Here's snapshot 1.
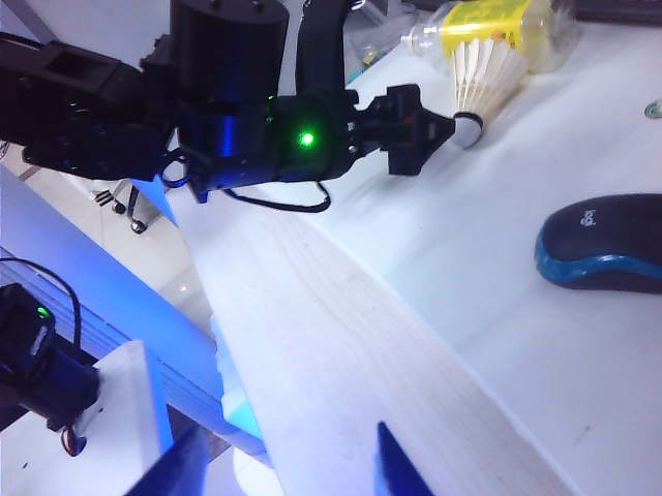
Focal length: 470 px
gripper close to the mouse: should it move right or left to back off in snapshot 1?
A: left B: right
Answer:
A
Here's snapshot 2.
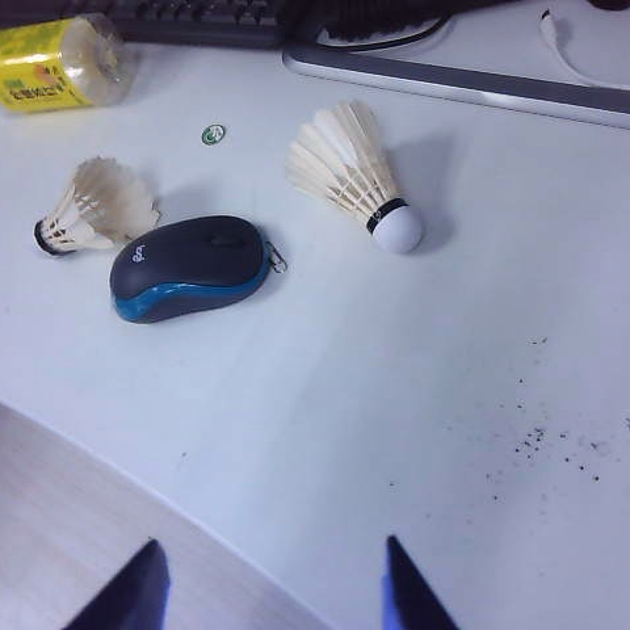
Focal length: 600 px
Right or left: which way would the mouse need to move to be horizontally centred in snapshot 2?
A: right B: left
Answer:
A
